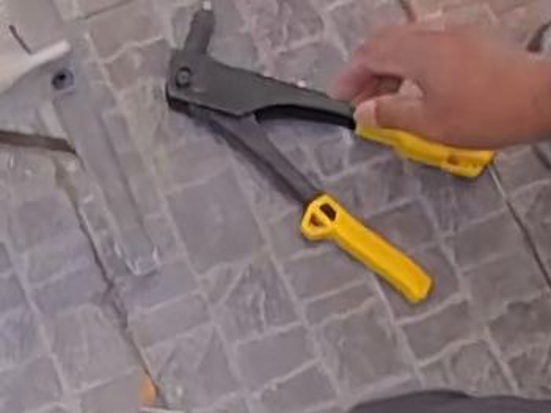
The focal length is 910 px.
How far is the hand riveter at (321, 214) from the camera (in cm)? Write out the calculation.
Edges: (189, 23), (483, 174)
Actual size ≈ 25.0 cm
Apparent size = √((483 − 189)² + (174 − 23)²) = 331 px
Distance from the camera = focal length × actual size / apparent size = 910 × 25.0 / 331 = 68.7 cm
